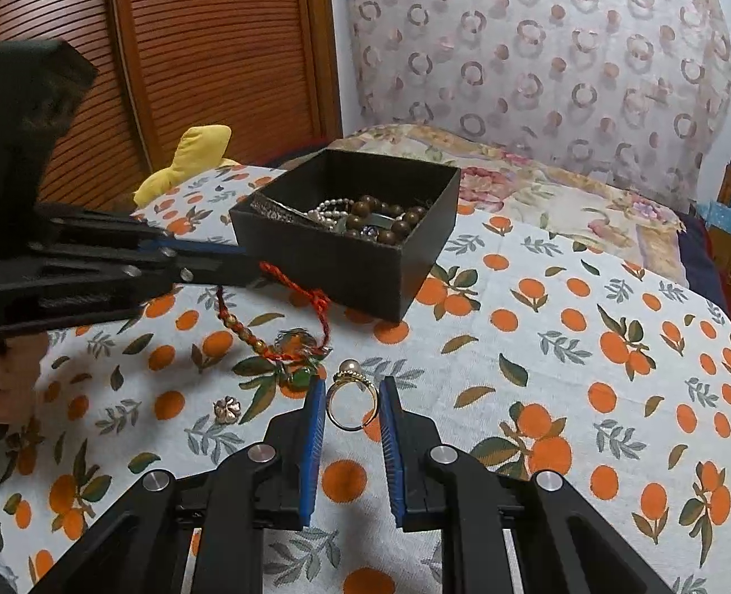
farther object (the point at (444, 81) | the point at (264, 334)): The point at (444, 81).
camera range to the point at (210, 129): 0.556 meters.
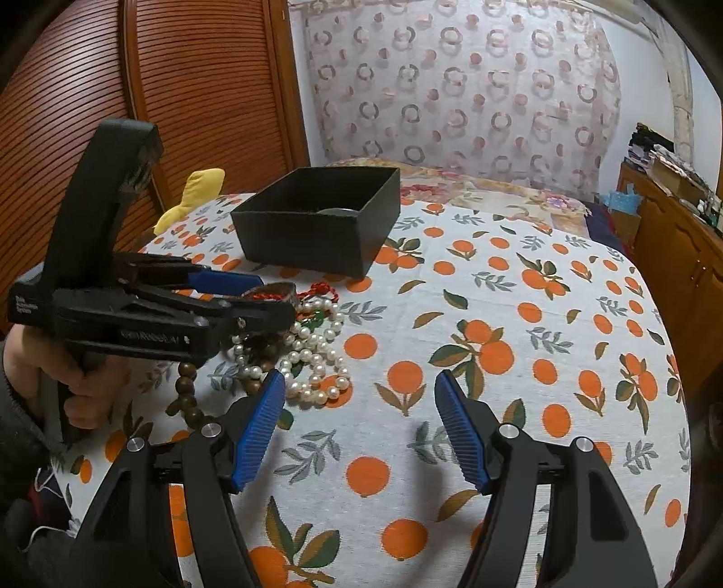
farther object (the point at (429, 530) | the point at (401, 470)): The point at (401, 470).
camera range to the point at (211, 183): 0.568 meters.
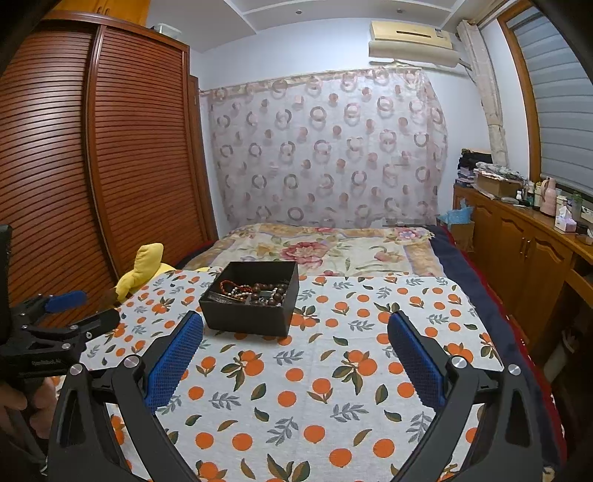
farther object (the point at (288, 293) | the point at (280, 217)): The point at (280, 217).
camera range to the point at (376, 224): 2.111 meters.
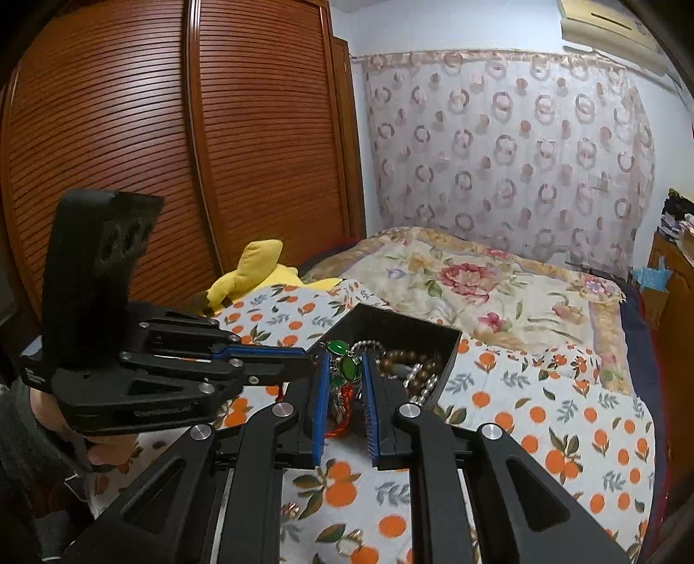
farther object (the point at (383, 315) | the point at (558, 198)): The point at (558, 198).
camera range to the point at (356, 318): 0.319 meters.
